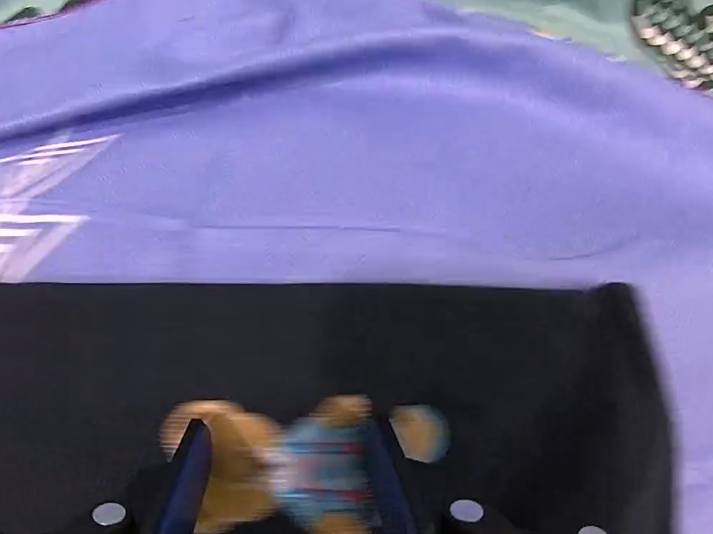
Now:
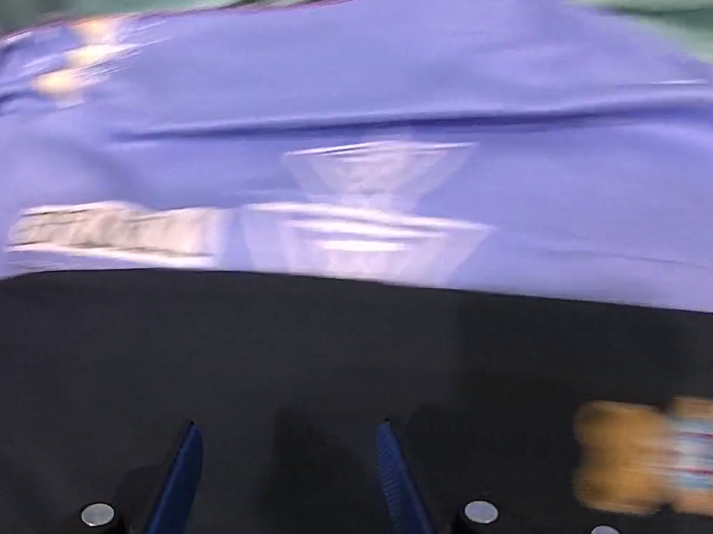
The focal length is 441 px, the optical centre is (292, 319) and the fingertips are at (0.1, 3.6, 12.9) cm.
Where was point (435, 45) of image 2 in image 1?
[147, 37]
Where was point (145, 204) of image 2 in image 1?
out of view
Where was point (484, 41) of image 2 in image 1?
[195, 24]
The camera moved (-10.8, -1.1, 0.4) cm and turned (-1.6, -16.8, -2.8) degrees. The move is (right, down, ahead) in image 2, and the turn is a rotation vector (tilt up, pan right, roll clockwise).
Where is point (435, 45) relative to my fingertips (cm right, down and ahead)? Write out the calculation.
Match in image 1: (147, 37)
Lens distortion: too large to triangulate
Estimated depth ~ 22.5 cm
Right of the camera ~ 8.9 cm
Down from the camera ~ -17.0 cm
From the fingertips = (right, down, depth) - fingertips = (8.9, -17.0, 22.5) - (0.1, 3.6, 12.9) = (8.8, -20.6, 9.6) cm
Between the fingers? no
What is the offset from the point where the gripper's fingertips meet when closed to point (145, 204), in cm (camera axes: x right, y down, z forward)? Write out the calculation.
Match in image 1: out of view, so can't triangulate
Estimated depth ~ 23.7 cm
Right of the camera ~ -8.4 cm
Down from the camera ~ -6.6 cm
From the fingertips = (right, down, depth) - fingertips = (-8.4, -6.6, 23.7) - (0.1, 3.6, 12.9) = (-8.5, -10.2, 10.8) cm
Between the fingers? no
